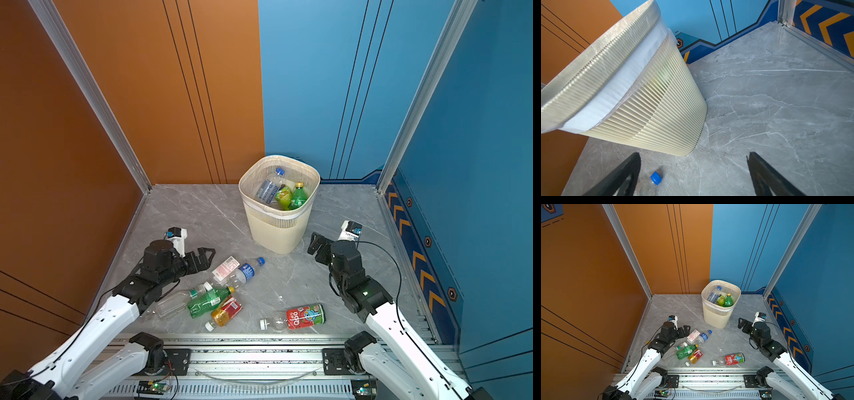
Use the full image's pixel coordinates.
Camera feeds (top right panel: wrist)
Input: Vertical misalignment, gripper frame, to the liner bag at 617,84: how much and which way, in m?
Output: Up: 0.038 meters
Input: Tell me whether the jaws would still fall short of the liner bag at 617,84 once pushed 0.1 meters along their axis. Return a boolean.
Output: False
